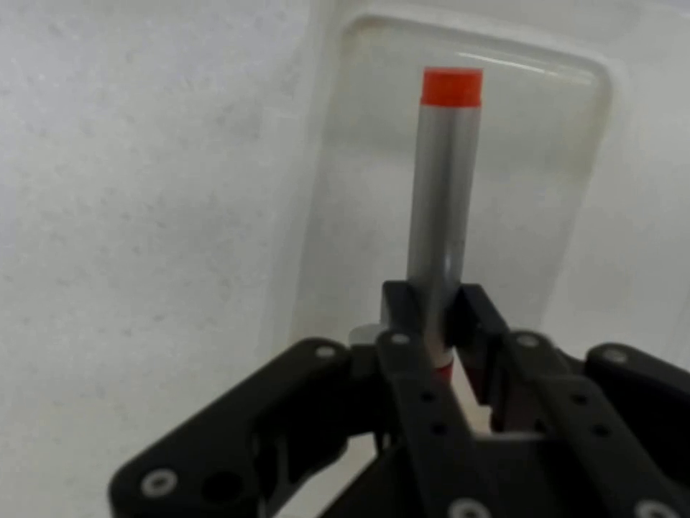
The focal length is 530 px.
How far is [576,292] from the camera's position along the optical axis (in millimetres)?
227

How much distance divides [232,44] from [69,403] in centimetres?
16.8

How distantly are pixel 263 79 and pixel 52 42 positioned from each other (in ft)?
0.247

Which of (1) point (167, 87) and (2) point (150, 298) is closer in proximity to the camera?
(1) point (167, 87)

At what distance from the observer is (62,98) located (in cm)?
19.3

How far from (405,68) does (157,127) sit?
95 mm

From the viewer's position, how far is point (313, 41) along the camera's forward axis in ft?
0.623

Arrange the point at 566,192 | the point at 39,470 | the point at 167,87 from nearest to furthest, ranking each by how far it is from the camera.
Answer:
the point at 167,87, the point at 566,192, the point at 39,470

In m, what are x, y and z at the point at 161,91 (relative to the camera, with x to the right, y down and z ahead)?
(-0.067, -0.062, 0.193)

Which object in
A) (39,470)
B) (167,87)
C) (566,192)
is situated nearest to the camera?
(167,87)

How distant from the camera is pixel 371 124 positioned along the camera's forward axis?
7.87 inches

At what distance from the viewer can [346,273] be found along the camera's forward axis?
0.717 ft

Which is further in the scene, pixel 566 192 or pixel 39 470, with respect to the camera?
pixel 39 470

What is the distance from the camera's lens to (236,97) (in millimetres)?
195

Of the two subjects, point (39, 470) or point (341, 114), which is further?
point (39, 470)

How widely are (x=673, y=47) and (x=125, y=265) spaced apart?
0.743 ft

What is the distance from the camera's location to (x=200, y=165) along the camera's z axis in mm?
202

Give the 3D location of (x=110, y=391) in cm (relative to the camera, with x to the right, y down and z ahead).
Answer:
(-10.3, 5.8, 23.1)

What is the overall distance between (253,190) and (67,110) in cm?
7.3

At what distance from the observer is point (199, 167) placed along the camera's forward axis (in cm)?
20.2

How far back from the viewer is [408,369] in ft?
0.367

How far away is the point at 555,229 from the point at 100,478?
9.20 inches

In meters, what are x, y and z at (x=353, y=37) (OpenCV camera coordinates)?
(0.003, -0.080, 0.190)
